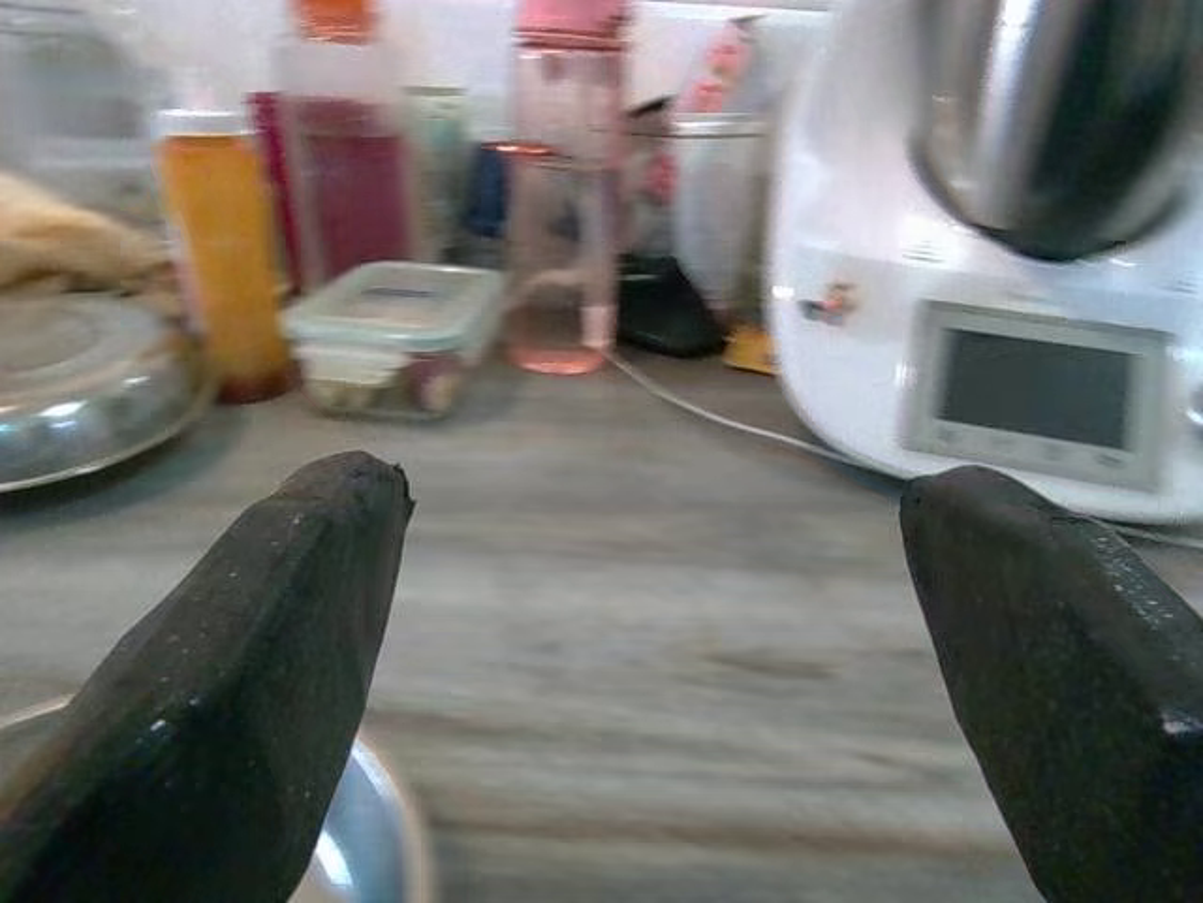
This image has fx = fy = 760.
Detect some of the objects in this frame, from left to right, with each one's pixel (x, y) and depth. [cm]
1. beige cloth: [49, 243]; 45.1 cm
2. round metal container: [89, 384]; 35.9 cm
3. orange bottle: [213, 185]; 40.8 cm
4. metal plate: [373, 843]; 18.9 cm
5. clear plastic food container: [384, 337]; 41.1 cm
6. clear bottle with orange cap: [393, 132]; 54.1 cm
7. pink water bottle: [564, 157]; 48.0 cm
8. white kitchen appliance: [985, 245]; 41.6 cm
9. black plastic object: [1072, 672]; 6.6 cm

